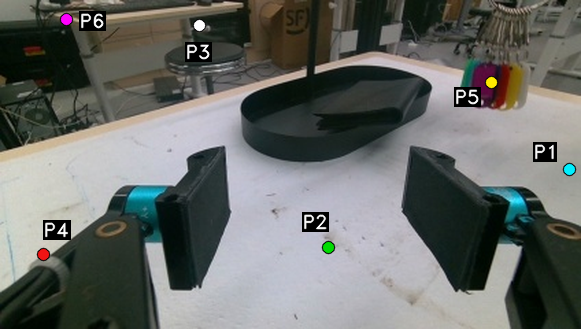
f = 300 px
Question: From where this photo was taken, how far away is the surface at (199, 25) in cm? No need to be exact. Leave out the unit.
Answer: 198

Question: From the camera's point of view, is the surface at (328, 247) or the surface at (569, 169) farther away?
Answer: surface at (569, 169)

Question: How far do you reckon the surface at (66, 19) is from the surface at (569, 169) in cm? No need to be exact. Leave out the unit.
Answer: 149

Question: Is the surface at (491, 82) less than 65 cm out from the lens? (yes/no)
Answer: yes

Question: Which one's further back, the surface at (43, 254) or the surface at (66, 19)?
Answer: surface at (66, 19)

